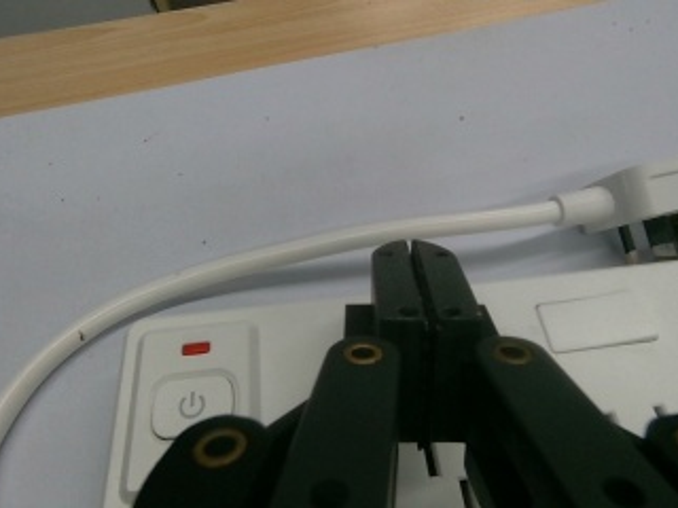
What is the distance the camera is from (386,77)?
0.210 m

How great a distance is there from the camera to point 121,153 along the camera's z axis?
186 mm

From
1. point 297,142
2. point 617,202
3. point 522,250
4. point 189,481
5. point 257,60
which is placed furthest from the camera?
point 257,60

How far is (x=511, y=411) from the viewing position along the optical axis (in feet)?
0.195

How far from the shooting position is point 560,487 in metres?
0.048

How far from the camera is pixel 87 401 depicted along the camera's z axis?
13.5 cm

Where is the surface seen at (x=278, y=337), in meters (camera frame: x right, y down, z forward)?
(-0.015, 0.021, 0.118)

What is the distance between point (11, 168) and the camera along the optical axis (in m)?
0.182

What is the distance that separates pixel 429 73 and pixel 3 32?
1324 mm

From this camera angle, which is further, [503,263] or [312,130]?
[312,130]

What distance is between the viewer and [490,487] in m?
0.067

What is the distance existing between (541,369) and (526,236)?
0.106m

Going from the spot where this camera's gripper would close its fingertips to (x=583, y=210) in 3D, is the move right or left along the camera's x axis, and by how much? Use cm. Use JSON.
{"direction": "right", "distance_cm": 6.2}

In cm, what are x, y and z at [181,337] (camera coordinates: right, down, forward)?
(-3.9, 2.1, 11.7)

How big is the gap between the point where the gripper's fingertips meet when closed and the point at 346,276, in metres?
0.045

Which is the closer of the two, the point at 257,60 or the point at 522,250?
the point at 522,250

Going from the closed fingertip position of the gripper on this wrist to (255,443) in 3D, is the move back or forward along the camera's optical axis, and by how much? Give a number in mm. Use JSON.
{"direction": "back", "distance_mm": 54}

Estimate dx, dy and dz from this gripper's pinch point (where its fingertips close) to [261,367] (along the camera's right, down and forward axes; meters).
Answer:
(-0.034, 0.020, 0.001)

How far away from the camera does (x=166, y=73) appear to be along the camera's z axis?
24.6 centimetres

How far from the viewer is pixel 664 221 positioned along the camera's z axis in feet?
0.462

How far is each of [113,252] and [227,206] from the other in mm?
42

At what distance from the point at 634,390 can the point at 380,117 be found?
138 mm

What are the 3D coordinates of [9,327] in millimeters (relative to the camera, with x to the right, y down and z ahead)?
(-102, 23, 148)

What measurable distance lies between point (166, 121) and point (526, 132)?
5.97 inches

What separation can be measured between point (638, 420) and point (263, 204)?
0.436 feet

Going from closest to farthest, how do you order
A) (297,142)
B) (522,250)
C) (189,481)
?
(189,481) → (522,250) → (297,142)

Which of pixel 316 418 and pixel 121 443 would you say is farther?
pixel 121 443
